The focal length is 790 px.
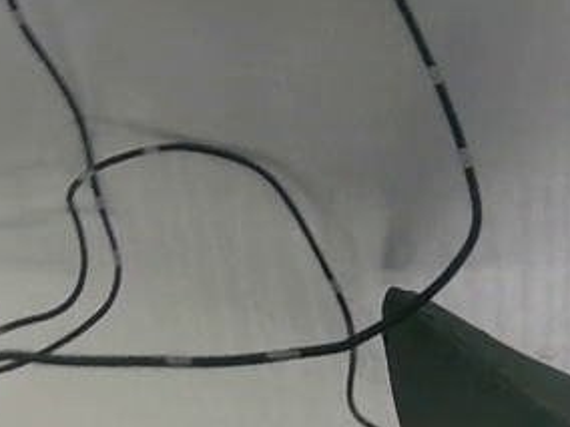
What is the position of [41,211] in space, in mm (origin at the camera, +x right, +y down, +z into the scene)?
(-52, 0, 163)

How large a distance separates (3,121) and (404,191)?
0.079 meters

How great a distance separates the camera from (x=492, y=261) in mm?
154

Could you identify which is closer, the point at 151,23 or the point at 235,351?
the point at 151,23

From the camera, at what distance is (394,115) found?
0.452ft

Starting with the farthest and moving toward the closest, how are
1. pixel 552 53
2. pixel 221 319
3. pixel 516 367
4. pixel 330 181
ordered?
pixel 221 319 → pixel 330 181 → pixel 552 53 → pixel 516 367

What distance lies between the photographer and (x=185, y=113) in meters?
0.143

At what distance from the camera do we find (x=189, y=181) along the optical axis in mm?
152

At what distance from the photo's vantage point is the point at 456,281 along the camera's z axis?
158mm

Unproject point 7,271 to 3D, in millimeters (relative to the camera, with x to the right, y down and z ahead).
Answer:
(-64, 13, 175)

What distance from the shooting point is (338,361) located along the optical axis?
177 mm

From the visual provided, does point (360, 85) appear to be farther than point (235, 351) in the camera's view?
No

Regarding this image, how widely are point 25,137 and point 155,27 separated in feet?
0.126

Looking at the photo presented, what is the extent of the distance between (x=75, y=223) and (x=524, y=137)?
9.0 cm

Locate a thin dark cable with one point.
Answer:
(438, 79)

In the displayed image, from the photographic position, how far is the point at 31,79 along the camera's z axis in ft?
0.469

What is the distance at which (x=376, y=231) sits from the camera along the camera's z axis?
0.153 m
